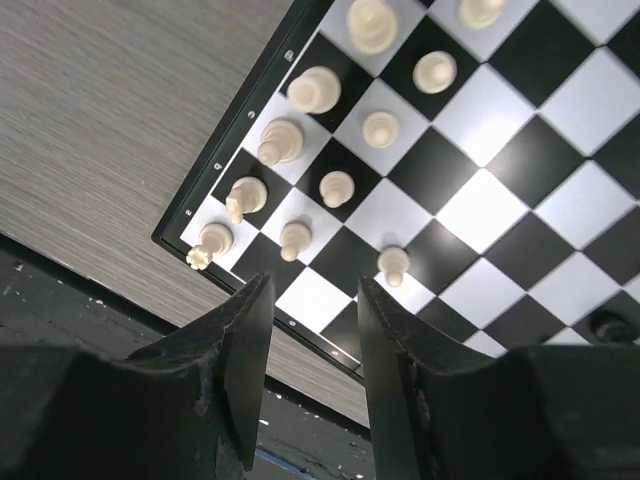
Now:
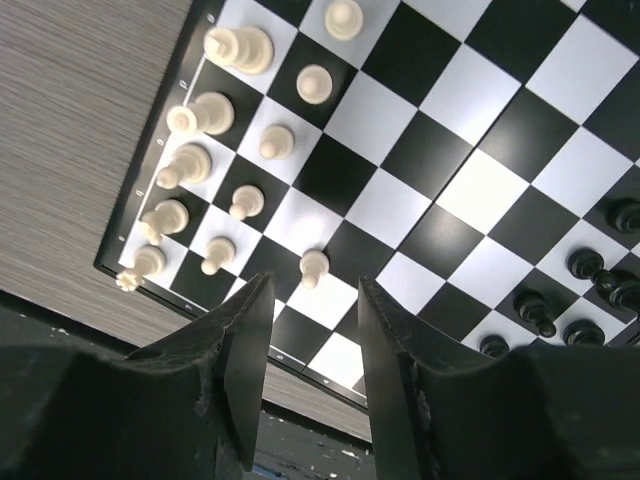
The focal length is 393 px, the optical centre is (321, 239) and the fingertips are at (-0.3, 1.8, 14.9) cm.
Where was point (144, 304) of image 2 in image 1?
[194, 284]
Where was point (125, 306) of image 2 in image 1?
[173, 284]
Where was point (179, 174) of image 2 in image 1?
[280, 150]
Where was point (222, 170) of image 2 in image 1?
[313, 151]
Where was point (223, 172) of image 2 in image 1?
[314, 153]
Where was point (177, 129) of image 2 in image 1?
[296, 101]
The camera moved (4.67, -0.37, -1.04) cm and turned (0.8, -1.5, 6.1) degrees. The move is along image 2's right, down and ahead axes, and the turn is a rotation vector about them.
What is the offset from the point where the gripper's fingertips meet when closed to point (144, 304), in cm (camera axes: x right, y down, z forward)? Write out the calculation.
In image 1: (194, 284)
Lens distortion: small
Without the rotation = (194, 284) rotated by (-0.8, 1.5, -6.1) degrees = (211, 302)
Parallax in x = 211 − 144 = 67 px
Pixels from centre = 211 − 321 = -110 px
Depth = (focal length × move right − pixels from centre × move ahead) / parallax = (393 × 4.67 − (-110) × (-1.04)) / 67 = (1835.31 − 114.4) / 67 = 1720.91 / 67 = 25.7 cm
Right of the camera = (x − centre x) × depth / focal length = (144 − 321) × 25.7 / 393 = -11.6 cm
Down from the camera = (y − centre y) × depth / focal length = (304 − 239) × 25.7 / 393 = 4.3 cm
From the fingertips = (right, down, depth) − fingertips = (-11.6, 4.3, 25.7) − (-0.3, 1.8, 14.9) = (-11.3, 2.5, 10.8) cm
Would the fingertips close on that exact spot? no
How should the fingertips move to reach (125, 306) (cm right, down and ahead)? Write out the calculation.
In image 1: (173, 284)
Lens distortion: small
Without the rotation = (173, 284) rotated by (-0.8, 1.5, -6.1) degrees = (190, 304)
Parallax in x = 190 − 125 = 65 px
Pixels from centre = 190 − 321 = -131 px
Depth = (focal length × move right − pixels from centre × move ahead) / parallax = (393 × 4.67 − (-131) × (-1.04)) / 65 = (1835.31 − 136.24) / 65 = 1699.07 / 65 = 26.1 cm
Right of the camera = (x − centre x) × depth / focal length = (125 − 321) × 26.1 / 393 = -13.0 cm
Down from the camera = (y − centre y) × depth / focal length = (306 − 239) × 26.1 / 393 = 4.4 cm
From the fingertips = (right, down, depth) − fingertips = (-13.0, 4.4, 26.1) − (-0.3, 1.8, 14.9) = (-12.7, 2.6, 11.2) cm
Would the fingertips close on that exact spot? no
